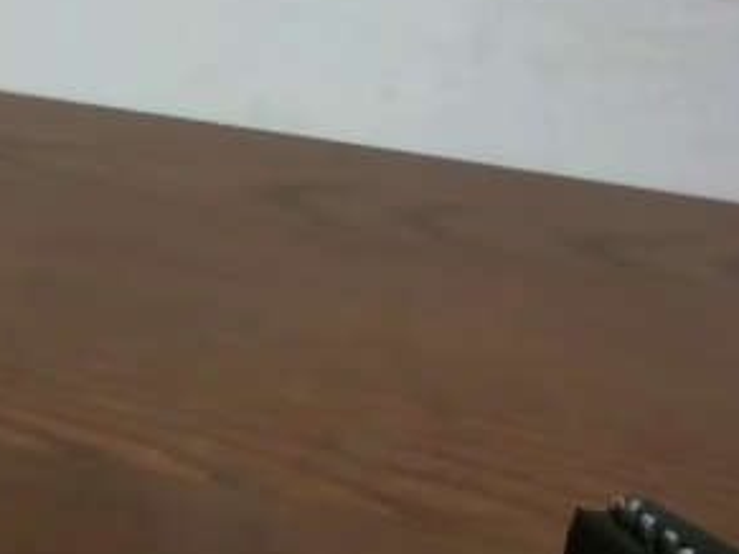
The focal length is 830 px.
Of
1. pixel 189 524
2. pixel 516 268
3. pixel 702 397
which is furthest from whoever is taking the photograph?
pixel 516 268

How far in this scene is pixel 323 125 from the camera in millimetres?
610

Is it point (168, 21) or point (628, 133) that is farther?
point (628, 133)

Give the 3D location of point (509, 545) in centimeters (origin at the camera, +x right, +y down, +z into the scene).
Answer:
(5.1, 10.1, 32.6)

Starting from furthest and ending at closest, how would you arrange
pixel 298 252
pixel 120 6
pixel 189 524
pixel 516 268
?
pixel 120 6 → pixel 516 268 → pixel 298 252 → pixel 189 524

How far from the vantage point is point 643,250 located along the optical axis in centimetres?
55.6

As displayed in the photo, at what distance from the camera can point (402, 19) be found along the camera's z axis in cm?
57.0

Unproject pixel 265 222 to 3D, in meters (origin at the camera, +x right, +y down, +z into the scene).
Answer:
(-0.064, -0.033, 0.497)

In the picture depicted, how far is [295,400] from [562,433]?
4.71 inches

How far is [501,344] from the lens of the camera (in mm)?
436

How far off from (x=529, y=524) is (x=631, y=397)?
0.365 feet

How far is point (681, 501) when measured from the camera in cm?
36.7

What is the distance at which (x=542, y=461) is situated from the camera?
0.369 metres

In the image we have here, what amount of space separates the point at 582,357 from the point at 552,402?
0.048 meters

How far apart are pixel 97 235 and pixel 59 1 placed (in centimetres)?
21.4

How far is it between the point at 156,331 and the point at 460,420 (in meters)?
0.146

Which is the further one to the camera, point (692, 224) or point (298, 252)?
point (692, 224)

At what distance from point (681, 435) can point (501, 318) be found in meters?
0.101

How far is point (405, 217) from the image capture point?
0.534 m

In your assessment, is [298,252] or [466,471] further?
[298,252]

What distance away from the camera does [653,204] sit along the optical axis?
62.1cm

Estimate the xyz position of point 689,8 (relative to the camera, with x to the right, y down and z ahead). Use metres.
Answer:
(0.204, -0.175, 0.574)

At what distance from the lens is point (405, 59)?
0.585 meters
